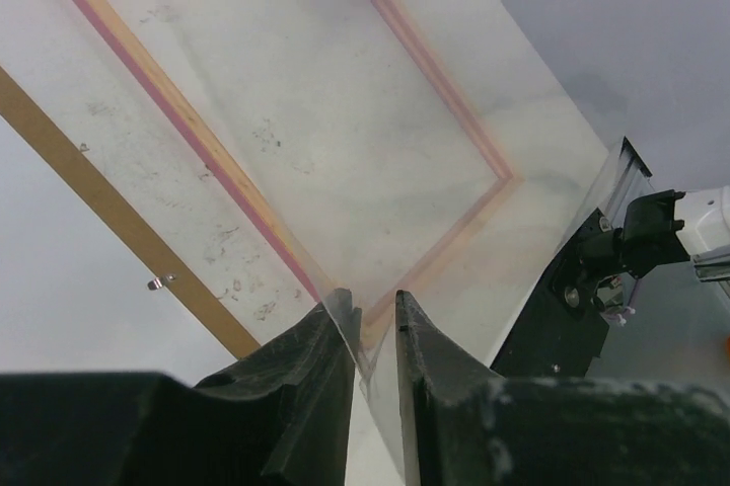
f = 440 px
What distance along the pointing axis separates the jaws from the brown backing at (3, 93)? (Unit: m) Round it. 0.21 m.
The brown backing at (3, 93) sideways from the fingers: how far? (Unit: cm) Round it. Left 28 cm.
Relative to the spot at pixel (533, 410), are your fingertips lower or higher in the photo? Higher.
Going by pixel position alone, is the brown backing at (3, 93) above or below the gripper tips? Above.
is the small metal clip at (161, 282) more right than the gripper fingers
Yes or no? No.
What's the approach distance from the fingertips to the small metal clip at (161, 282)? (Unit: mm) 114 mm.
